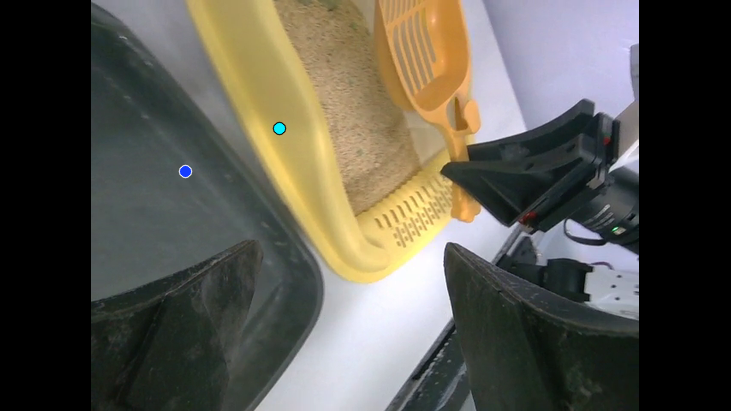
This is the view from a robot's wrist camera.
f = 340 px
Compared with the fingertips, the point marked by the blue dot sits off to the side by 7.0 in left.
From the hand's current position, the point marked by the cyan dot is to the left.
